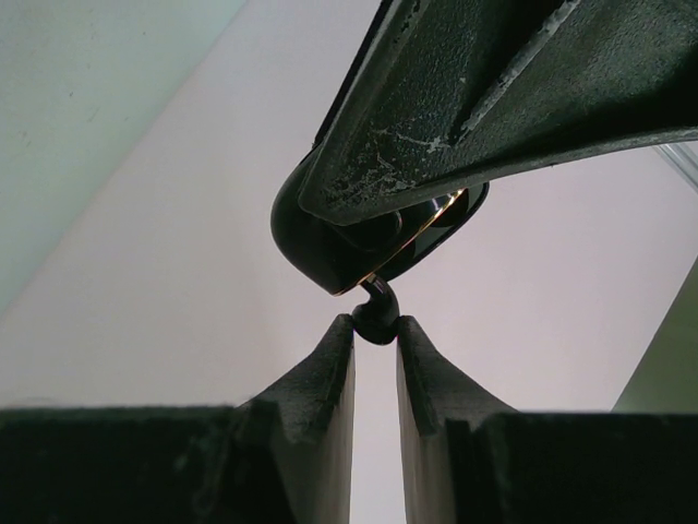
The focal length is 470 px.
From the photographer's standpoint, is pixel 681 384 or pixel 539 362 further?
pixel 681 384

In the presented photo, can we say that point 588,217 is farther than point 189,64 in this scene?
Yes

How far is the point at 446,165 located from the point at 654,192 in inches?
36.87

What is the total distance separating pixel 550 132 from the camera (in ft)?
0.306

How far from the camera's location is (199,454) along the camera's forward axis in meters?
0.033

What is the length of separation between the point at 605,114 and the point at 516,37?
0.081 ft

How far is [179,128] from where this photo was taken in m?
0.676

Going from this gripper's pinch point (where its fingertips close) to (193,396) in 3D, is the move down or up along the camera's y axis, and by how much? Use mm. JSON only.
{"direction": "down", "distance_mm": 178}

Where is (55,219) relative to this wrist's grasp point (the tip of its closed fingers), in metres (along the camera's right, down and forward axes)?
(-0.359, -0.068, 0.430)

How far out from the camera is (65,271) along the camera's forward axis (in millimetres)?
652

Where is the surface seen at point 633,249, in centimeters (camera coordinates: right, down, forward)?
(52.9, -2.3, 83.9)

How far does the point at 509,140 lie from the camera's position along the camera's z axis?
0.095 meters

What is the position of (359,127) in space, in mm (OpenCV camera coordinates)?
(2, -28, 96)

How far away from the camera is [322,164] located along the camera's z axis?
0.102m

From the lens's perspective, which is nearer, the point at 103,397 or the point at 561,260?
the point at 103,397

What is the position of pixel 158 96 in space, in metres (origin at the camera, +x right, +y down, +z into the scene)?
(-0.246, -0.215, 0.622)

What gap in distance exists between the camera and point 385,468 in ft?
2.399

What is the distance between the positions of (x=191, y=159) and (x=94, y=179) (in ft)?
0.419

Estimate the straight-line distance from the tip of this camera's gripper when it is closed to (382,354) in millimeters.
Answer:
588

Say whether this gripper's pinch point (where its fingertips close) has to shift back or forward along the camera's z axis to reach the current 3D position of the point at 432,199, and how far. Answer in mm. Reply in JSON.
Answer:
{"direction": "back", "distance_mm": 36}

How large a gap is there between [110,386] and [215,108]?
16.49 inches

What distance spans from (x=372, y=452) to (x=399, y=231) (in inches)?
26.77

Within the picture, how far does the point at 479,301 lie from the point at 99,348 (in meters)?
0.571

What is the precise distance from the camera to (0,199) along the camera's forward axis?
42.6cm

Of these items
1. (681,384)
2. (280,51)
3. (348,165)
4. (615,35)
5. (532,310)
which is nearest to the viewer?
(615,35)

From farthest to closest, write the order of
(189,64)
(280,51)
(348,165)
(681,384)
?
(681,384) → (280,51) → (189,64) → (348,165)

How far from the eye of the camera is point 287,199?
0.399ft
